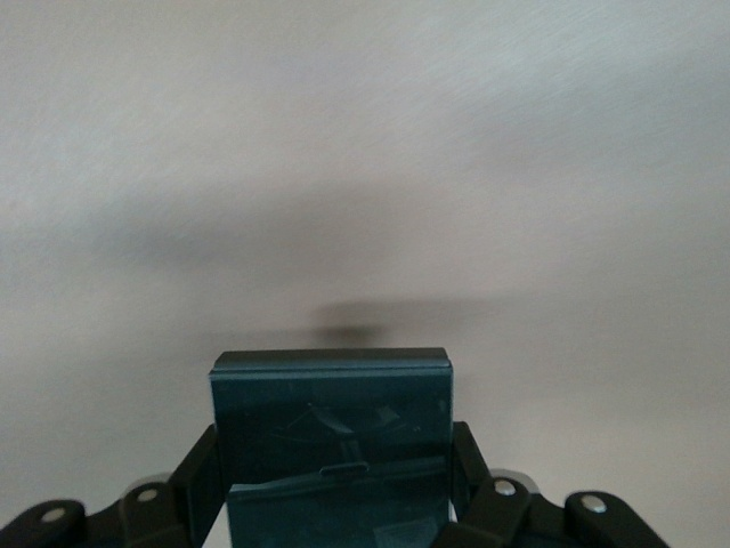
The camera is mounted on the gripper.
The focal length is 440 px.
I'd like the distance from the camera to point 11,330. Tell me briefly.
I'd estimate 18.0 cm.
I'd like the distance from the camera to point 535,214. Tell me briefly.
I'd estimate 16.7 cm.
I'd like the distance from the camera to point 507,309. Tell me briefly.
I'd estimate 17.8 cm.
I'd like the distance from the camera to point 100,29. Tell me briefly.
I'd estimate 15.0 cm.
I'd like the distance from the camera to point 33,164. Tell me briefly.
I'd estimate 16.2 cm.
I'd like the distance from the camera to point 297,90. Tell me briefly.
I'd estimate 15.5 cm.
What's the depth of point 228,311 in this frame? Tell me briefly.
It's 17.8 cm away.
